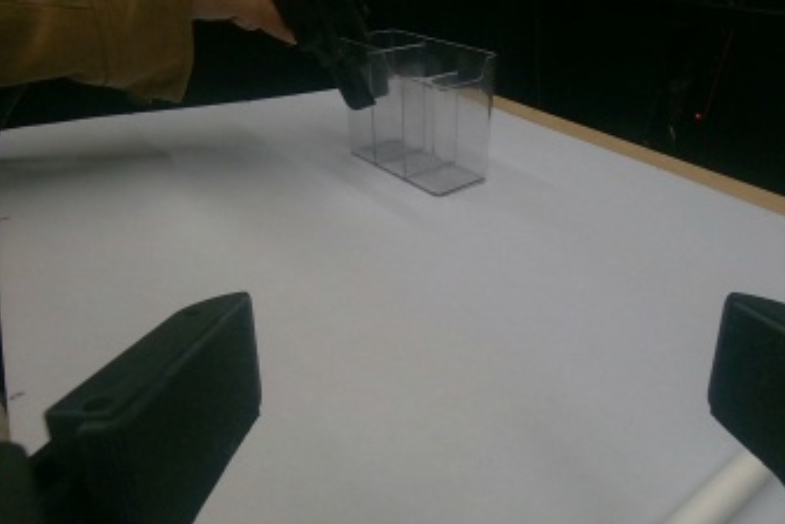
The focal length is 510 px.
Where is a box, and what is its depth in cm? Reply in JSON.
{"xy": [421, 134], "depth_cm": 39.1}
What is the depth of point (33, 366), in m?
0.232
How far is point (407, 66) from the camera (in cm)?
39.6
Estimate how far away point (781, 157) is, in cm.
167.5
